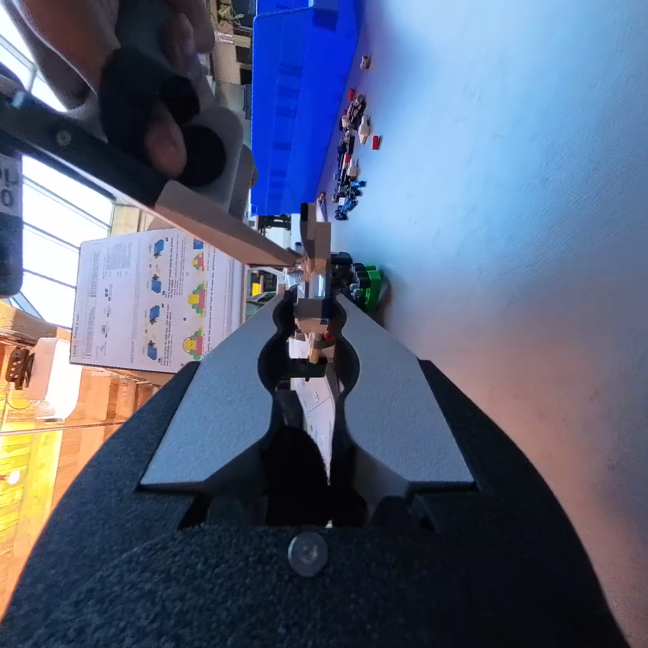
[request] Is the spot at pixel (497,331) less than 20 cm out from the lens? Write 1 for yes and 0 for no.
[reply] 1
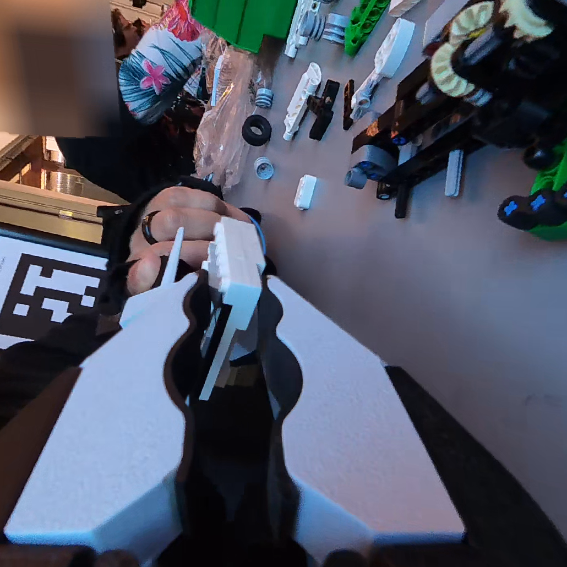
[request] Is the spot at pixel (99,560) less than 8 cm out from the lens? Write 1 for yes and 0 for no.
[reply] 1
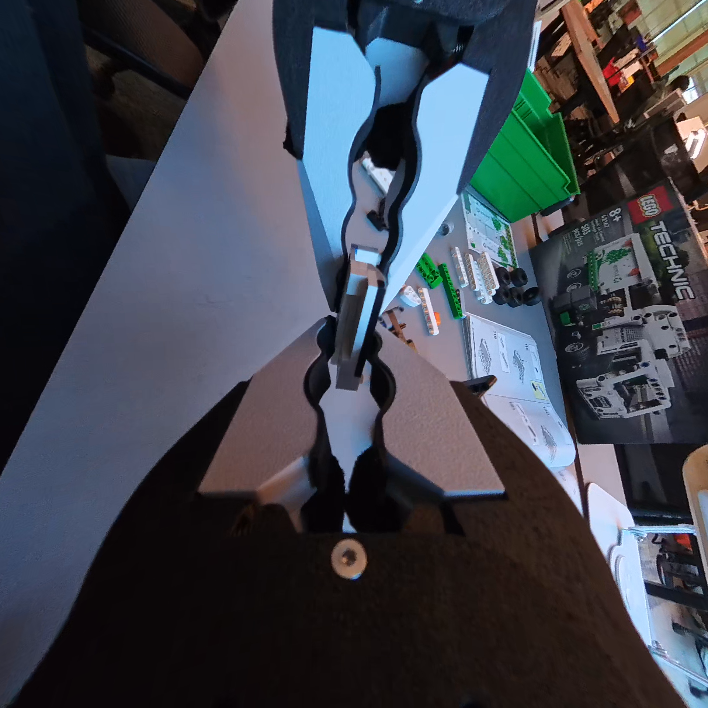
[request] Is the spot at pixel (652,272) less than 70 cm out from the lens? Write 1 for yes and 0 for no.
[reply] 1
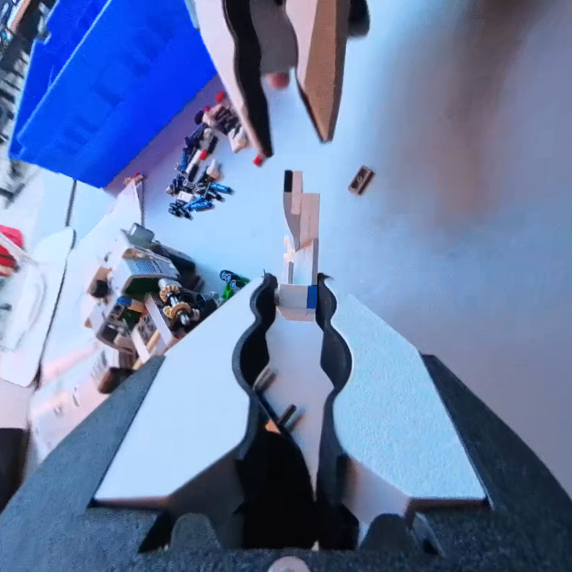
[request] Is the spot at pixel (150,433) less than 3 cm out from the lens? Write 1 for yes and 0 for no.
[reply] 0
